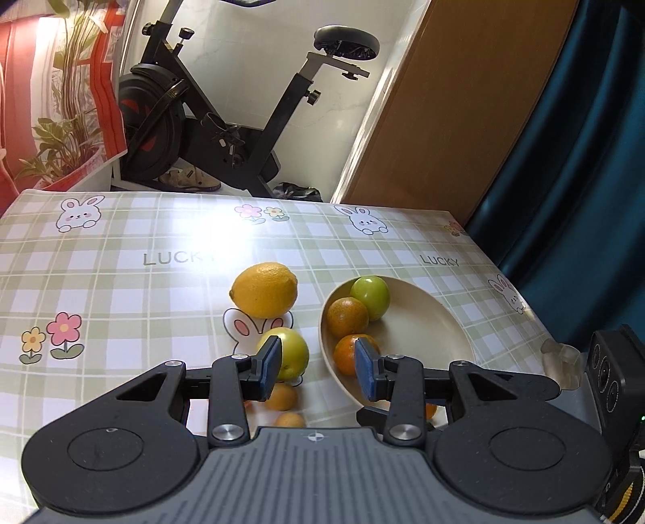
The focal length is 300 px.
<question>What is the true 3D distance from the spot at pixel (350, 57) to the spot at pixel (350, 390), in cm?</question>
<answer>Best guess: 89.7 centimetres.</answer>
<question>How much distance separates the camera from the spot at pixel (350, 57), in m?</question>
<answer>About 0.737 metres.</answer>
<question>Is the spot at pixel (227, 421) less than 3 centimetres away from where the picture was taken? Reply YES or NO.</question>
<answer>NO</answer>
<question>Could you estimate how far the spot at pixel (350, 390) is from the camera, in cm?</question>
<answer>Around 26.1 centimetres.</answer>
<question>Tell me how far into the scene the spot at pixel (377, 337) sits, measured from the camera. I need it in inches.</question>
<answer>Looks like 12.7 inches.</answer>
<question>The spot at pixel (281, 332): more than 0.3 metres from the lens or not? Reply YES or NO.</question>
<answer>NO</answer>
